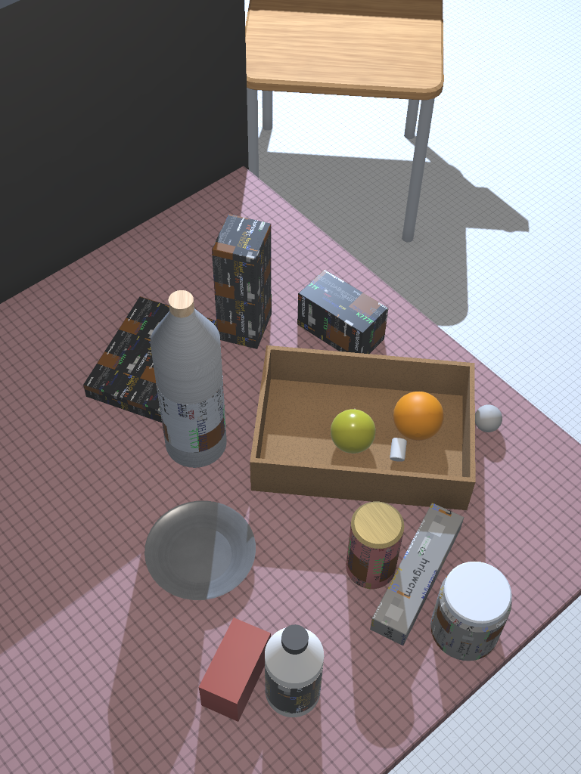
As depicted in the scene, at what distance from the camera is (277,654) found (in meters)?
1.19

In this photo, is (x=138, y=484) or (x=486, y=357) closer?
(x=138, y=484)

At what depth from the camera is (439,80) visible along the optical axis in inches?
88.08

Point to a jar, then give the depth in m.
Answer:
(471, 611), 1.245 m

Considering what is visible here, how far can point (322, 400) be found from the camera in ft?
5.12

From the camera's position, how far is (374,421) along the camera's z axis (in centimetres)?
153.9

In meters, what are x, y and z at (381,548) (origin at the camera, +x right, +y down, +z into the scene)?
(0.111, 0.197, 1.289)

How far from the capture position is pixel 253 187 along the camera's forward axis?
1.83 metres

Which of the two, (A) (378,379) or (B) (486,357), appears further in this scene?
(B) (486,357)

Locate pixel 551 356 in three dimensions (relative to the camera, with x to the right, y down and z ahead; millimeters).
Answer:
(589, -69, 2387)

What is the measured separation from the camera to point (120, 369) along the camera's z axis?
61.13 inches

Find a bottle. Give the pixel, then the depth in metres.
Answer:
(189, 383), 1.330 metres

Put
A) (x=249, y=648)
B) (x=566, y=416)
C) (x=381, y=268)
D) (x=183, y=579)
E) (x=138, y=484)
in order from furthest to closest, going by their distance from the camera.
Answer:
1. (x=381, y=268)
2. (x=566, y=416)
3. (x=138, y=484)
4. (x=183, y=579)
5. (x=249, y=648)

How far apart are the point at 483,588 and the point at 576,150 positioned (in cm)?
183.9

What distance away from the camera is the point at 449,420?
1541mm

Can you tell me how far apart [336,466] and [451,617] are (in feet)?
0.85

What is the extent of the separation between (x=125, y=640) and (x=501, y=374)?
50.06 inches

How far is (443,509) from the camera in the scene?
1.42m

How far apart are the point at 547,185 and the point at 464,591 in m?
1.71
